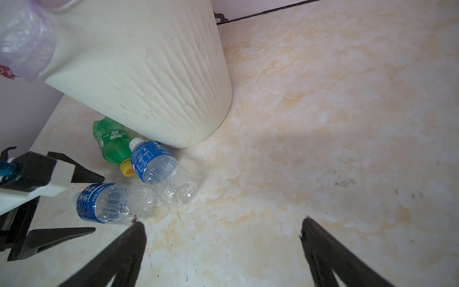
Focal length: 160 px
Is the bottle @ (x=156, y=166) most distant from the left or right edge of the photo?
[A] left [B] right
B
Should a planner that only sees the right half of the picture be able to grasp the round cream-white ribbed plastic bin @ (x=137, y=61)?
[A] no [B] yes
A
